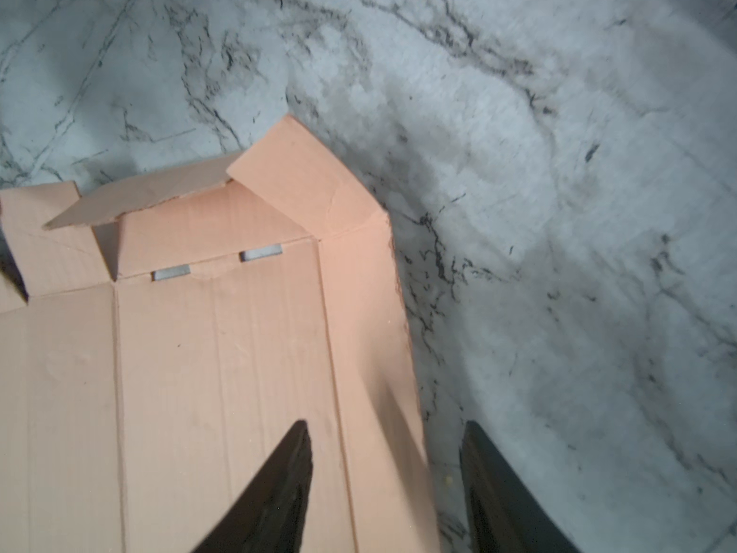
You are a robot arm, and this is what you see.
From where this photo was taken, how far away is the box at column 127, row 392? Answer: Looks like 14.5 centimeters.
If you want to line up with the box, is it a left or a right move? Answer: Left, that's it.
